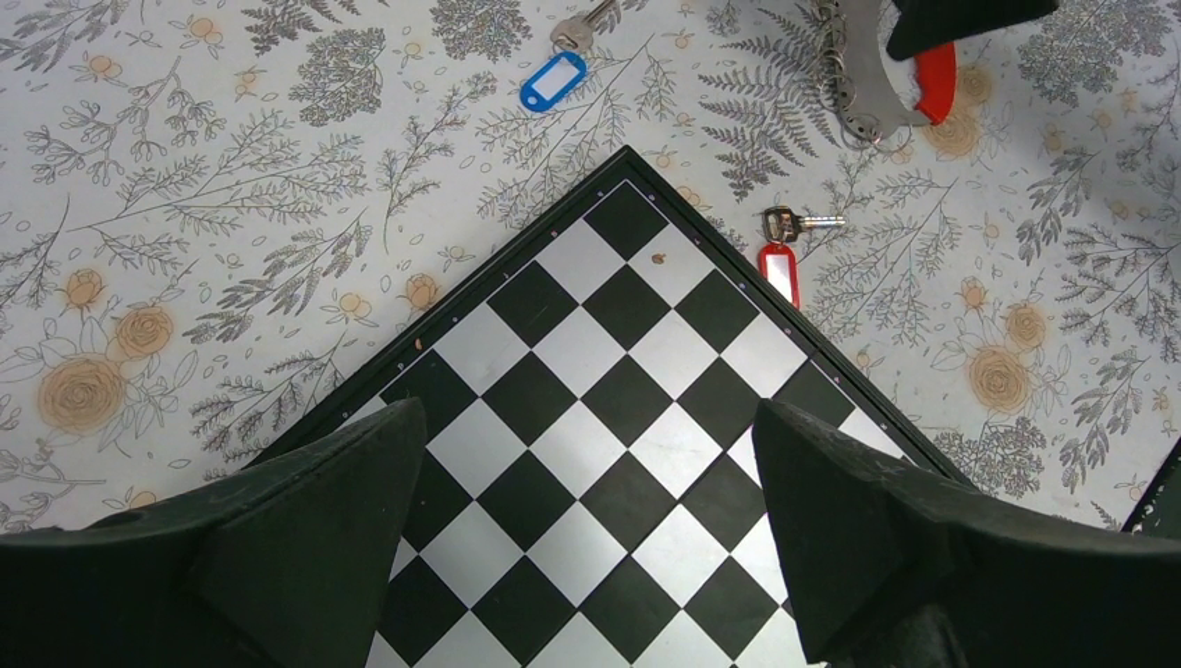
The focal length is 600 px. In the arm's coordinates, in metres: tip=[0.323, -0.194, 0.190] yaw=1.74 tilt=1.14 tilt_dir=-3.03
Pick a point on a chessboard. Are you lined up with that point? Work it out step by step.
Chessboard: at (592, 362)
Going straight down, the gripper lands at: (552, 460)
Gap right in the image ≈ 0.020 m
Gap up in the image ≈ 0.050 m
Image right, in the arm's axes = (cos(yaw), sin(yaw)) = (cos(1.74), sin(1.74)) = (-0.168, 0.986)
Image up, in the arm's axes = (-sin(yaw), cos(yaw)) = (-0.986, -0.168)
Move = gap right * image right + gap up * image up = 0.020 * (-0.168, 0.986) + 0.050 * (-0.986, -0.168) = (-0.053, 0.011) m
New position = tip + move = (0.323, -0.194) + (-0.053, 0.011) = (0.270, -0.183) m
Distance to move = sqrt((-0.053)^2 + 0.011^2) = 0.054 m
Lined up (within 0.02 m)? 0.054 >= 0.02, so no
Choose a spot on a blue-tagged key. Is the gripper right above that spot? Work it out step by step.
Blue-tagged key: at (559, 75)
Going straight down, the gripper lands at: (552, 460)
Gap right in the image ≈ 0.000 m
Gap up in the image ≈ 0.235 m
Image right, in the arm's axes = (cos(yaw), sin(yaw)) = (cos(1.74), sin(1.74)) = (-0.168, 0.986)
Image up, in the arm's axes = (-sin(yaw), cos(yaw)) = (-0.986, -0.168)
Move = gap right * image right + gap up * image up = 0.000 * (-0.168, 0.986) + 0.235 * (-0.986, -0.168) = (-0.232, -0.039) m
New position = tip + move = (0.323, -0.194) + (-0.232, -0.039) = (0.091, -0.233) m
Distance to move = sqrt((-0.232)^2 + (-0.039)^2) = 0.235 m
Lined up (within 0.02 m)? 0.235 >= 0.02, so no
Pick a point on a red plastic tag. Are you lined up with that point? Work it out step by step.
Red plastic tag: at (776, 258)
Going straight down, the gripper lands at: (552, 460)
Gap right in the image ≈ 0.132 m
Gap up in the image ≈ 0.121 m
Image right, in the arm's axes = (cos(yaw), sin(yaw)) = (cos(1.74), sin(1.74)) = (-0.168, 0.986)
Image up, in the arm's axes = (-sin(yaw), cos(yaw)) = (-0.986, -0.168)
Move = gap right * image right + gap up * image up = 0.132 * (-0.168, 0.986) + 0.121 * (-0.986, -0.168) = (-0.141, 0.110) m
New position = tip + move = (0.323, -0.194) + (-0.141, 0.110) = (0.182, -0.084) m
Distance to move = sqrt((-0.141)^2 + 0.110^2) = 0.179 m
Lined up (within 0.02 m)? 0.179 >= 0.02, so no
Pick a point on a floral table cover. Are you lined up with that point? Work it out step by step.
Floral table cover: at (280, 159)
Going straight down, the gripper lands at: (552, 460)
Gap right in the image ≈ -0.158 m
Gap up in the image ≈ 0.168 m
Image right, in the arm's axes = (cos(yaw), sin(yaw)) = (cos(1.74), sin(1.74)) = (-0.168, 0.986)
Image up, in the arm's axes = (-sin(yaw), cos(yaw)) = (-0.986, -0.168)
Move = gap right * image right + gap up * image up = -0.158 * (-0.168, 0.986) + 0.168 * (-0.986, -0.168) = (-0.139, -0.184) m
New position = tip + move = (0.323, -0.194) + (-0.139, -0.184) = (0.184, -0.378) m
Distance to move = sqrt((-0.139)^2 + (-0.184)^2) = 0.231 m
Lined up (within 0.02 m)? 0.231 >= 0.02, so no
